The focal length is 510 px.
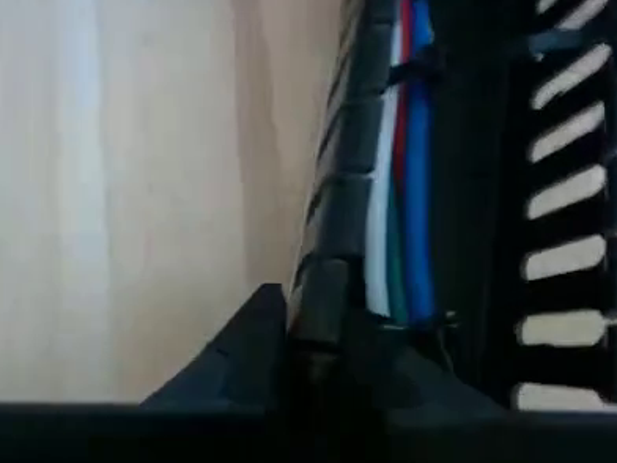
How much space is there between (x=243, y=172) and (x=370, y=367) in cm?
6.9

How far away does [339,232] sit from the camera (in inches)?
3.30

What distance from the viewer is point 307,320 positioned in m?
0.086

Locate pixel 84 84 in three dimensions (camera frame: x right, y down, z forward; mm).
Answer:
(-56, -37, 121)

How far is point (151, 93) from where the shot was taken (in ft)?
0.409

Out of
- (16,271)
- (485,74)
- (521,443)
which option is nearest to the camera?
(521,443)

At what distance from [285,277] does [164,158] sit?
0.135 ft

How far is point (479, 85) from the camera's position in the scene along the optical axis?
0.402 ft

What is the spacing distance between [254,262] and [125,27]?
7.1 centimetres

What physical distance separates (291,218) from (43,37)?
0.079m

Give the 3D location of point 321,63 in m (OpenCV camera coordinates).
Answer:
(0.003, -0.046, 0.139)

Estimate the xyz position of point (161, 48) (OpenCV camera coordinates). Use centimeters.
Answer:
(-3.9, -4.8, 12.9)

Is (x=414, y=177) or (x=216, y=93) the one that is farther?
(x=216, y=93)

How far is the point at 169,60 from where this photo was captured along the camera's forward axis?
128 millimetres

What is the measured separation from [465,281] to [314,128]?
0.174 feet

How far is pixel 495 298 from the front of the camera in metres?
0.113

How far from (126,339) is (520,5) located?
12.1cm

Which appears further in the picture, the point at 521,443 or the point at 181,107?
the point at 181,107

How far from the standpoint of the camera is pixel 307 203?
0.127 metres

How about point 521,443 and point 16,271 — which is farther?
point 16,271

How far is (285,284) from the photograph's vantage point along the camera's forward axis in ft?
0.395

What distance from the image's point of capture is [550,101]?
12.0cm

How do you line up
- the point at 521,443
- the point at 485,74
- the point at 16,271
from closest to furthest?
the point at 521,443 → the point at 16,271 → the point at 485,74
